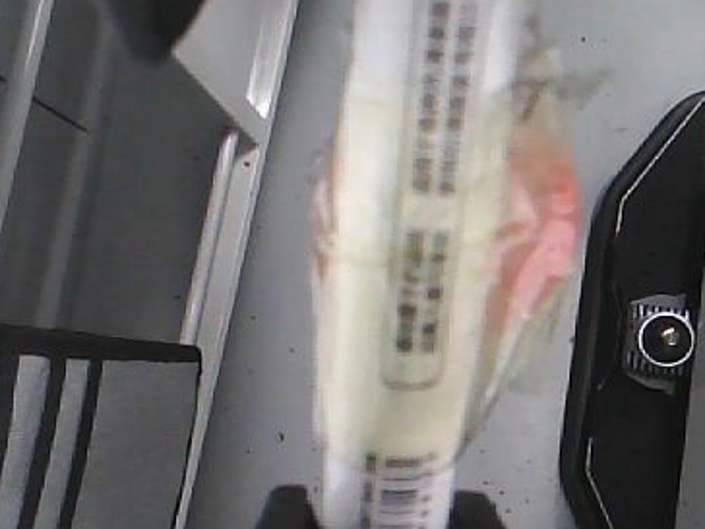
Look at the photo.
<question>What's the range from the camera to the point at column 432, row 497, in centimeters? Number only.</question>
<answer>10.2</answer>
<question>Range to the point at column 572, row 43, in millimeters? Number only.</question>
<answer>1074</answer>
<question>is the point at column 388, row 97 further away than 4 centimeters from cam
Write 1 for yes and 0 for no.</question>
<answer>1</answer>
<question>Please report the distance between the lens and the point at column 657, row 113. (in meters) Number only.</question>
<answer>1.051</answer>
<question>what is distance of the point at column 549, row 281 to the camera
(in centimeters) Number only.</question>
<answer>10.8</answer>
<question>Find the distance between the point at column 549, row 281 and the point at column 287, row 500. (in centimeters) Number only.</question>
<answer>3.9</answer>
